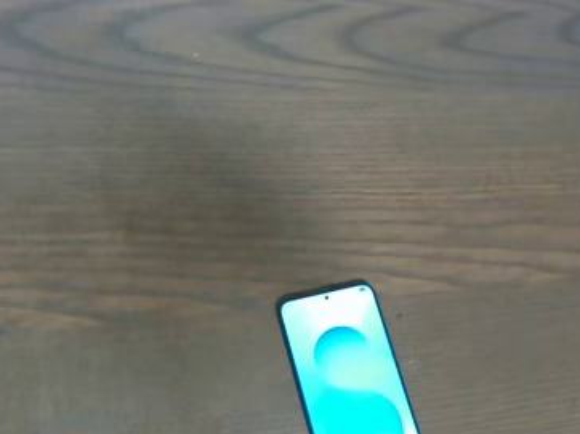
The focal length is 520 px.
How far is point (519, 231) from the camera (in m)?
0.446
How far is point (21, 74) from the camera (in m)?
0.403
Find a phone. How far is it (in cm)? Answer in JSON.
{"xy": [362, 426], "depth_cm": 36.0}
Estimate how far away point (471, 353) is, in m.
0.402
